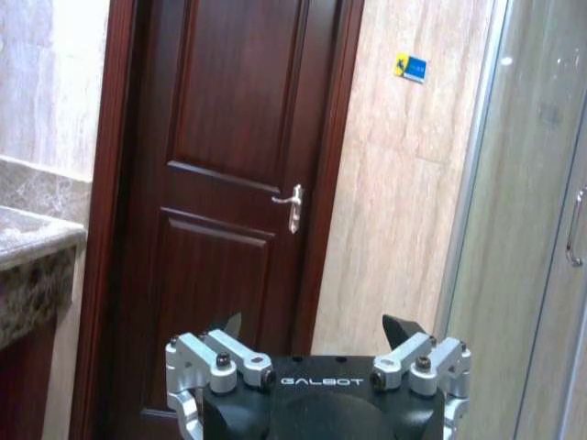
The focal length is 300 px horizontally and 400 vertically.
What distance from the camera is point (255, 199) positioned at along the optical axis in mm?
1196

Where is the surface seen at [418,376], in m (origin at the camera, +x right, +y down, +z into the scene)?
(0.051, 0.050, 0.129)

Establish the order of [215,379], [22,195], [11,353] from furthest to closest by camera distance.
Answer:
[22,195] > [11,353] > [215,379]

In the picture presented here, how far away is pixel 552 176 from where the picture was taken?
870 millimetres

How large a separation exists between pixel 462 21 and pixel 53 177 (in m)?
1.552

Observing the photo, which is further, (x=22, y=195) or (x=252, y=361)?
(x=22, y=195)

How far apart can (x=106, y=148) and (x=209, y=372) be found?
3.613 ft

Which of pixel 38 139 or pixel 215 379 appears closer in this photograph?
pixel 215 379

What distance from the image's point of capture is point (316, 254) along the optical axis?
3.678 ft

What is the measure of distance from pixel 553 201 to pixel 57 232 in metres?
1.495

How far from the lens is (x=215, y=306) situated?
1213 millimetres

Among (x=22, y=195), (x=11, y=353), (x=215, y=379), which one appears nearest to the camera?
(x=215, y=379)

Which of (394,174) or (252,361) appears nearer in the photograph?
(252,361)

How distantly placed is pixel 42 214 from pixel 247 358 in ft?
4.030

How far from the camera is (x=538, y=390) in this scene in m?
0.815

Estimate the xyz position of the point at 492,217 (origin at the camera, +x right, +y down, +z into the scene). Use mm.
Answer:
(699, -16, 1081)

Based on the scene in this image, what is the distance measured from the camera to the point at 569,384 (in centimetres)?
76.7

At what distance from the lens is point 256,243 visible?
3.968 feet

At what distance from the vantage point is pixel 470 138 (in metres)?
1.188

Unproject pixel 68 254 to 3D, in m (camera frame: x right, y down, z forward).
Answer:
(-0.762, 0.077, 0.977)

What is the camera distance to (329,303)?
117.0cm

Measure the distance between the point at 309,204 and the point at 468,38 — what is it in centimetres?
78.4

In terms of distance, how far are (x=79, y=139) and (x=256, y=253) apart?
691mm
